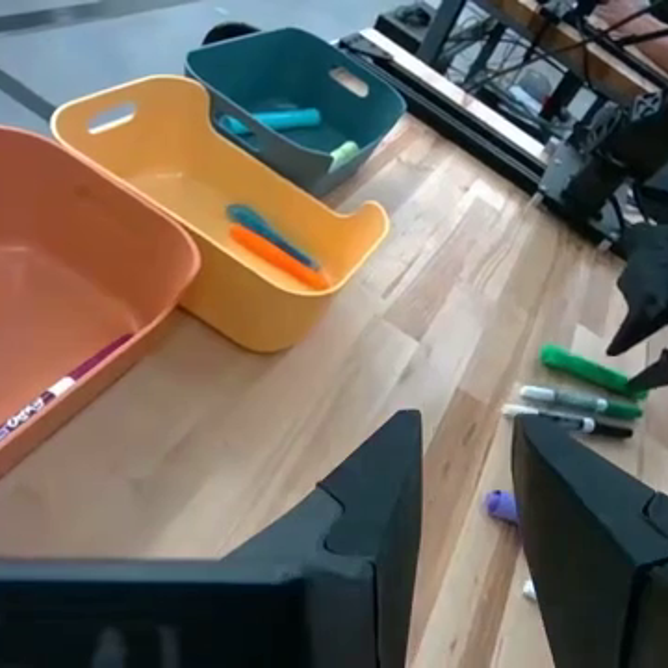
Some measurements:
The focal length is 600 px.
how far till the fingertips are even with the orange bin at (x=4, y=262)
approximately 261 mm

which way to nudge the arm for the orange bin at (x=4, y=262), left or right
left

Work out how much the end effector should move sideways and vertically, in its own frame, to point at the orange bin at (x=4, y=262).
267 mm left, 24 mm down

